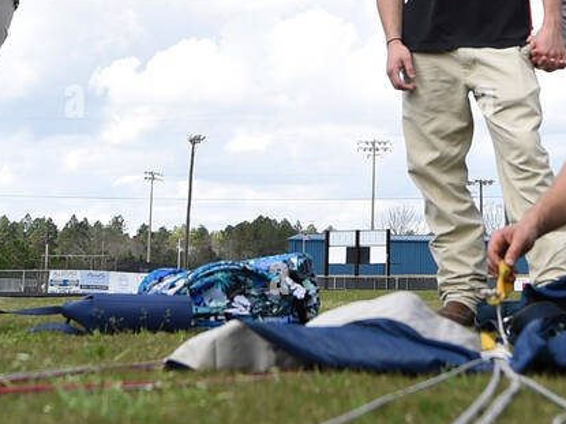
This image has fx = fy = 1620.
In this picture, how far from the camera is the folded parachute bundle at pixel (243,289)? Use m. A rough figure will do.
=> 4.73 meters
